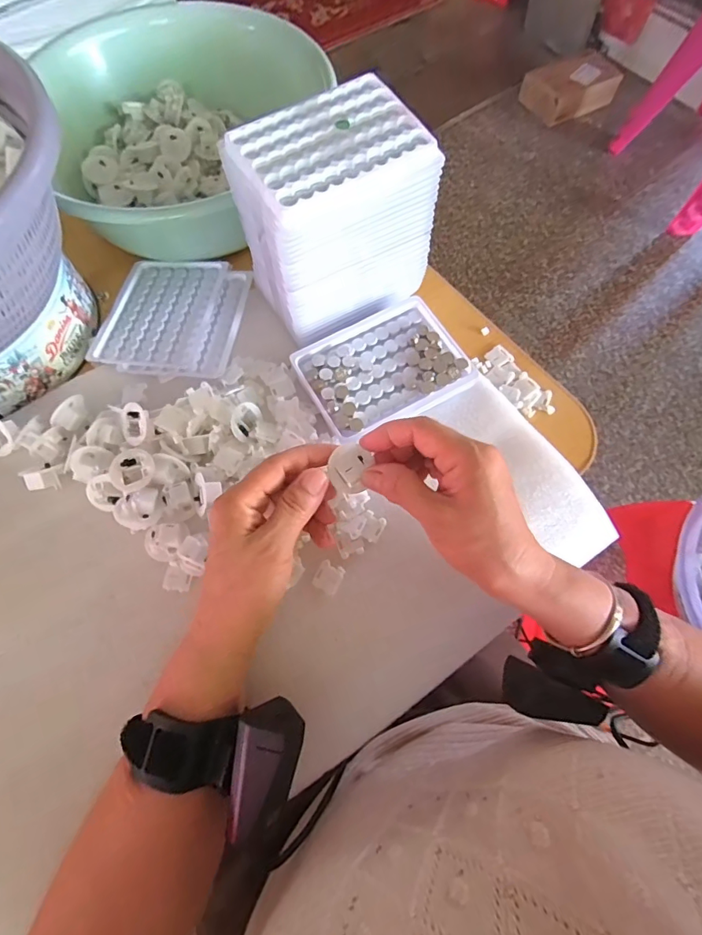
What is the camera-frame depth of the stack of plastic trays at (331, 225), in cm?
36.1
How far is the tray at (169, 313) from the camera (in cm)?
41.2
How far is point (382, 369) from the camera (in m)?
0.368
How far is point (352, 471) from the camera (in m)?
0.288
